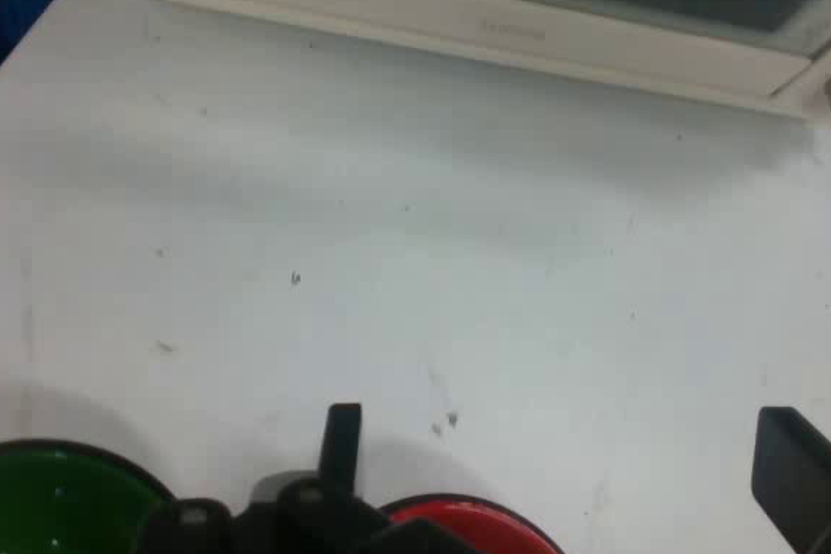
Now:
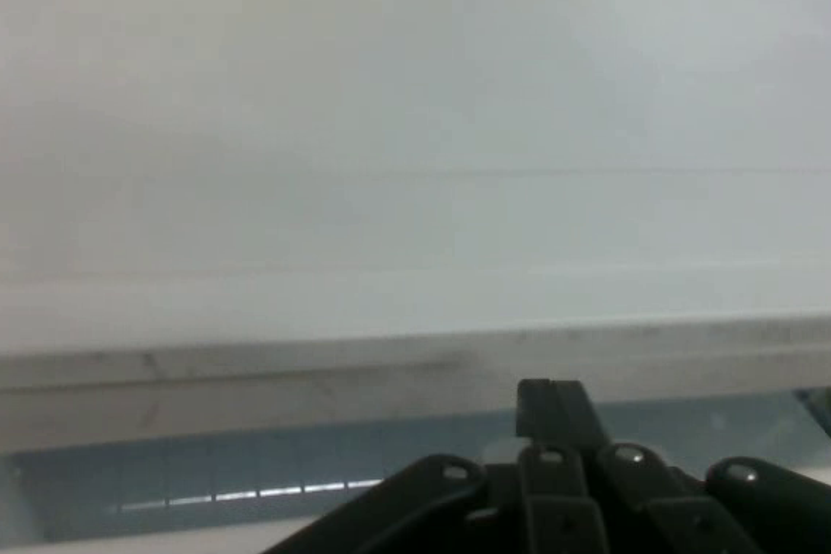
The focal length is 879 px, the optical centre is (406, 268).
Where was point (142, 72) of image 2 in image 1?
out of view
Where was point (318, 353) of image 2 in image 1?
out of view
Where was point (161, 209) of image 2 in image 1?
out of view
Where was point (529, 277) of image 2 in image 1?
out of view
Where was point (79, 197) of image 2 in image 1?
out of view
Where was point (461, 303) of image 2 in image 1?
out of view
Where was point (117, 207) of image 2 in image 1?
out of view
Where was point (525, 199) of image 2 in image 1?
out of view
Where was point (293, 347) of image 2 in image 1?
out of view
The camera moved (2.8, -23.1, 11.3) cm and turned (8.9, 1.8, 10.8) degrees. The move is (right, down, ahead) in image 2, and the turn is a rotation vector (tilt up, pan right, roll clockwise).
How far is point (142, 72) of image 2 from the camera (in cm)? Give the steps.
Same point in image 1: out of view, so can't triangulate
Estimated depth ≈ 26.0 cm
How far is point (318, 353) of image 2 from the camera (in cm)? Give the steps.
Same point in image 1: out of view, so can't triangulate
Estimated depth ≈ 22.5 cm
